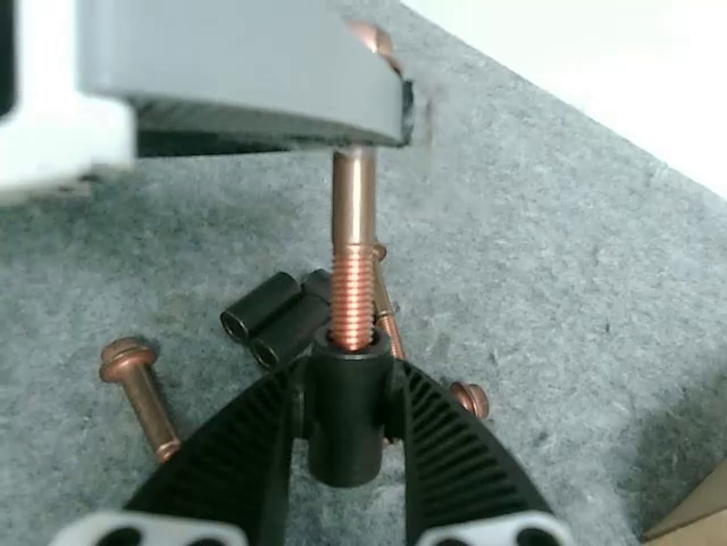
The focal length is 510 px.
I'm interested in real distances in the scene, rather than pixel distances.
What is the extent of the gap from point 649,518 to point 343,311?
17.5 centimetres

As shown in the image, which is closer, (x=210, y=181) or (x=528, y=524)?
(x=528, y=524)

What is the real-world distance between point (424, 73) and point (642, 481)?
33.1cm

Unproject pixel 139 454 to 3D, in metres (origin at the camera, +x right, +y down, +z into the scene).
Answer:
(-0.083, 0.063, 0.179)

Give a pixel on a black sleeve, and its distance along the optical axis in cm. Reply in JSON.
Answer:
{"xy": [343, 437], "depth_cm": 11.6}

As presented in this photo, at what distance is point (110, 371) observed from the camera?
186 millimetres

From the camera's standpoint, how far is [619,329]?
27.5 cm

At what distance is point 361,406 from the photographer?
114 millimetres

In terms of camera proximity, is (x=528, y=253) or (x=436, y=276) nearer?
(x=436, y=276)

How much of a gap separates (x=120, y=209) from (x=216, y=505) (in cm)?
20.9

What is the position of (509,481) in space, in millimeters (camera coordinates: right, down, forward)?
(22, 35, 85)

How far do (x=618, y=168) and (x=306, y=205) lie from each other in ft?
0.82

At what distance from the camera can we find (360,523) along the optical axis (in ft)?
0.59

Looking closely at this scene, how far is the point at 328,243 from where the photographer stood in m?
0.27

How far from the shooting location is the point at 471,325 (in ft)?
0.83

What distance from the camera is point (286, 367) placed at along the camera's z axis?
0.12 meters

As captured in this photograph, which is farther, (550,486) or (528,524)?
(550,486)

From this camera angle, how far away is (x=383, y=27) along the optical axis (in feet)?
1.50
